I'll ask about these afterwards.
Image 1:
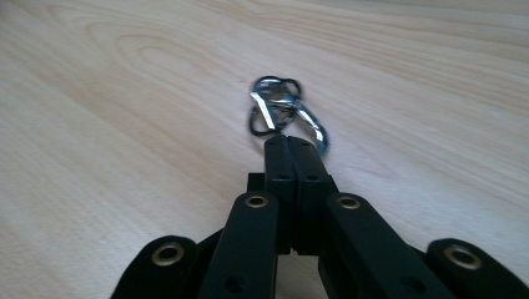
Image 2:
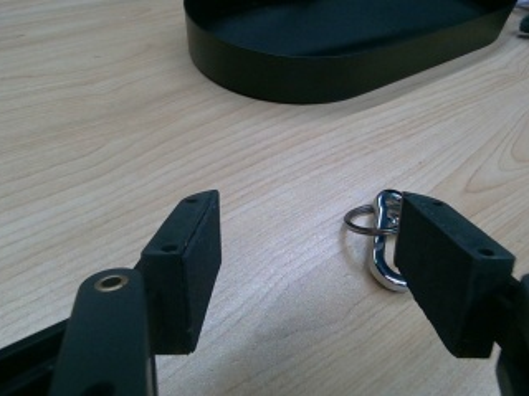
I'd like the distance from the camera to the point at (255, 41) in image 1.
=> 150 millimeters
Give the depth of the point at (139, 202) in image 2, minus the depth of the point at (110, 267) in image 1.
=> 63 millimeters
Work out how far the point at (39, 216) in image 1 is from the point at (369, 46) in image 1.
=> 175 millimeters
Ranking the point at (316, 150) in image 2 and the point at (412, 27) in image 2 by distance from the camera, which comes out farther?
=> the point at (412, 27) in image 2
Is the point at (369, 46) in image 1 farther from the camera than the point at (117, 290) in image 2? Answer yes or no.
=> yes
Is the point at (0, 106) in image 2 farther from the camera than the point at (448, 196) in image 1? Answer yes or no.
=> yes
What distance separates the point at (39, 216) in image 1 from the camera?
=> 118 millimeters
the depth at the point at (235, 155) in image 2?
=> 190 millimeters
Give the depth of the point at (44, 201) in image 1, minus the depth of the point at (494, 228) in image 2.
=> -42 millimeters
